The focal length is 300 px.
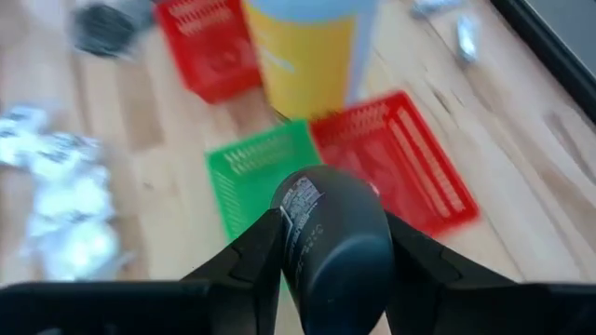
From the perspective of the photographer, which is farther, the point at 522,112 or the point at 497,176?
the point at 522,112

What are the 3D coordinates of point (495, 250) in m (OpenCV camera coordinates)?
(0.209, 0.087, 0.317)

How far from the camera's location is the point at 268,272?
0.073 m

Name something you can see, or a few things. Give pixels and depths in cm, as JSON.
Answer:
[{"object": "dark bottle", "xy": [337, 236], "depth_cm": 7.3}]

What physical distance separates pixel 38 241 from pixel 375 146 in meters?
0.387

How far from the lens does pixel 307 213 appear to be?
8.6 cm

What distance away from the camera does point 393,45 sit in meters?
0.417

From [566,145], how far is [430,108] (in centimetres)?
16.0

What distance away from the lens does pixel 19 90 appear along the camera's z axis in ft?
1.372

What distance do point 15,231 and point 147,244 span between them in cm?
16.1

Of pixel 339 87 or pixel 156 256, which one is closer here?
pixel 339 87

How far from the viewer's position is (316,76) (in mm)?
256

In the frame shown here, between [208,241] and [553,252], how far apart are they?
0.369 meters

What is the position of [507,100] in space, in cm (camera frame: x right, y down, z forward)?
(26.4, -8.5, 37.8)

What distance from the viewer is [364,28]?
0.223m

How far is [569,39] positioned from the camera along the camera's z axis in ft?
1.302

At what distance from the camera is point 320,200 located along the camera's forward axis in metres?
0.087
